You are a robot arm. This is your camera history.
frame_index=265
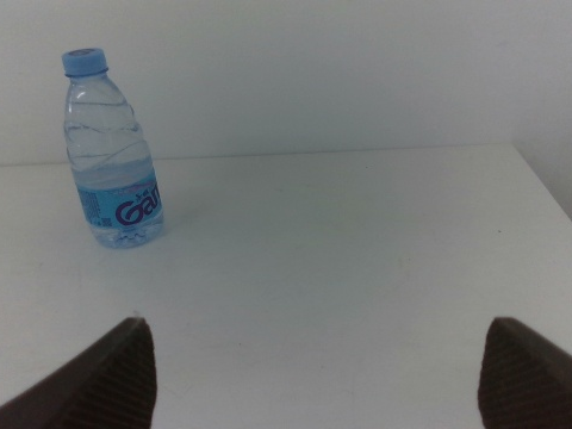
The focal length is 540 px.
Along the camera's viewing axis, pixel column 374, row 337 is 369 mm out.
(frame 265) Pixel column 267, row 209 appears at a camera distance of 533 mm.
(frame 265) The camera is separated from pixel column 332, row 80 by 603 mm.
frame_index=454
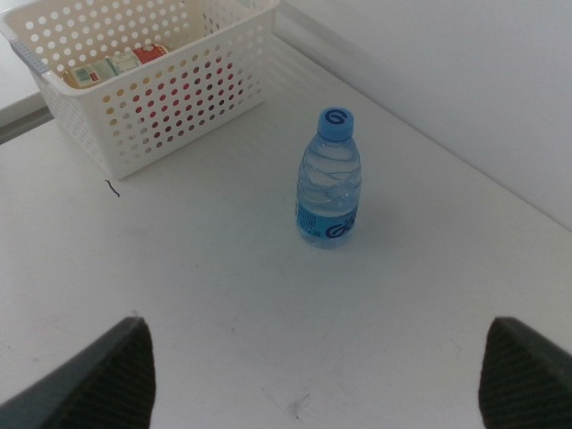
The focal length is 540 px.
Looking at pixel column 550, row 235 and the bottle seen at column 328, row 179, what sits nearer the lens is the bottle seen at column 328, row 179.
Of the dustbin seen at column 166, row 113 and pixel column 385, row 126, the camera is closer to the dustbin seen at column 166, row 113.
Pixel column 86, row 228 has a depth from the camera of 605 mm.
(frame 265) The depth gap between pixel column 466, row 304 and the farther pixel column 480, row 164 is 204 mm.
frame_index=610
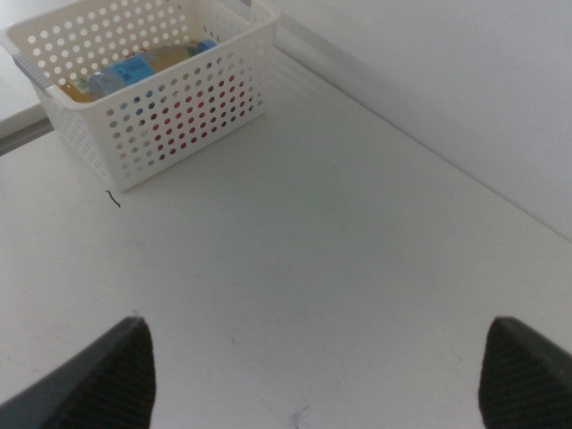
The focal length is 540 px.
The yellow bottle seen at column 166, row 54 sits 727 mm from the camera.
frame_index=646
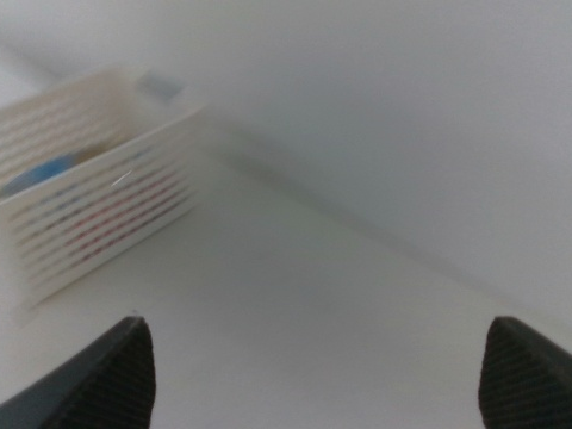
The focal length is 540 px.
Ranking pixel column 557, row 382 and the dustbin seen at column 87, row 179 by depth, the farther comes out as the dustbin seen at column 87, row 179.
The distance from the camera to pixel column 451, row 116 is 528 mm.
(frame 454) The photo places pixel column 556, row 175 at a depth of 595 mm.
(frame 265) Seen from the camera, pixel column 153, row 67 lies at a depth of 607 mm.
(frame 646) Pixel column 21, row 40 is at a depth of 1018 mm.
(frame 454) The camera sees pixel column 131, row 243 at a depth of 595 mm.
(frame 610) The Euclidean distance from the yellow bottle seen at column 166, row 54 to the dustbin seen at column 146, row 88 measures 191 mm.
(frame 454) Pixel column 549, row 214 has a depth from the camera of 636 mm.
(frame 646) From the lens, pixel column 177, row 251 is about 685 mm away.
